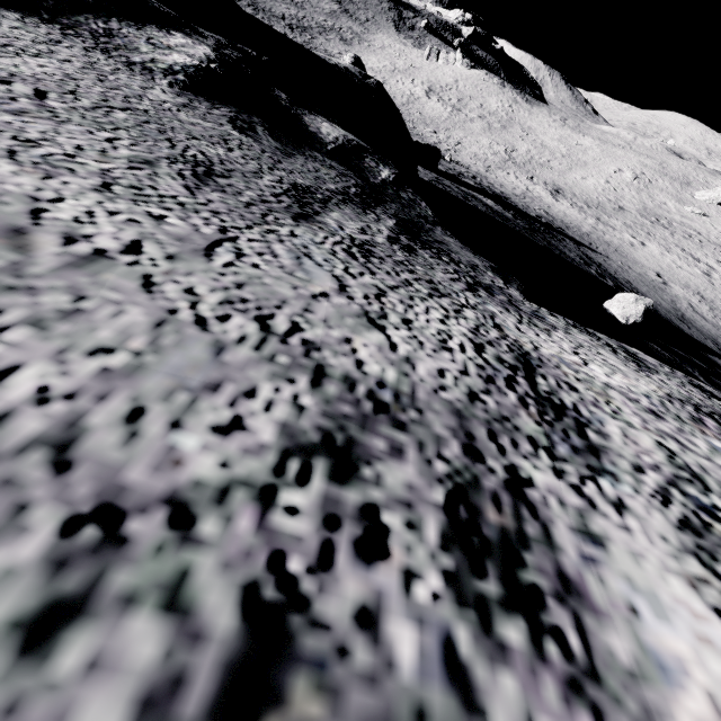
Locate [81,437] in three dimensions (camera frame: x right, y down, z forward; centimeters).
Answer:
(-31, 9, 40)

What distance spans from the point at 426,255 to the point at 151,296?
1.19m

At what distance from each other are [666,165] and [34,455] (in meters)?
70.6

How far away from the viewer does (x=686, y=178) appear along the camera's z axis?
4709 centimetres

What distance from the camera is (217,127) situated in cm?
177

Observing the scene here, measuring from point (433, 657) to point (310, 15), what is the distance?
309 ft

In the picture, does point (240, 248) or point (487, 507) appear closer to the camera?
point (487, 507)

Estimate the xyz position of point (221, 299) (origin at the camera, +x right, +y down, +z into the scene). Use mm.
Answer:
(-271, -120, 703)

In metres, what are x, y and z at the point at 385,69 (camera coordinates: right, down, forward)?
(4.16, -47.74, 59.09)

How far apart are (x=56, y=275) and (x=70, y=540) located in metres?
0.48

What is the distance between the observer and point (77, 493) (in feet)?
1.16

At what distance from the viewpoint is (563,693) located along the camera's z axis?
38 cm

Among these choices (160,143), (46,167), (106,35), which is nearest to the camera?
(46,167)

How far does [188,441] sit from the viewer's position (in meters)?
0.44

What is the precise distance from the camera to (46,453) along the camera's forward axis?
0.37 meters

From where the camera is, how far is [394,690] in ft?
1.09

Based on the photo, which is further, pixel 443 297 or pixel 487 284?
pixel 487 284

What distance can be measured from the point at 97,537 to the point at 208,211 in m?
0.94

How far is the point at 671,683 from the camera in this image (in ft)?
1.37

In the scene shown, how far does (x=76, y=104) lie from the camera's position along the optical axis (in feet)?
4.19

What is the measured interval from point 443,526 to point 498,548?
0.08m

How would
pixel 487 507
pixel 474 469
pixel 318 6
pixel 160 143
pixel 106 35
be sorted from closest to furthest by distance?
pixel 487 507 < pixel 474 469 < pixel 160 143 < pixel 106 35 < pixel 318 6

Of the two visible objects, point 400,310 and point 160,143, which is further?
point 160,143
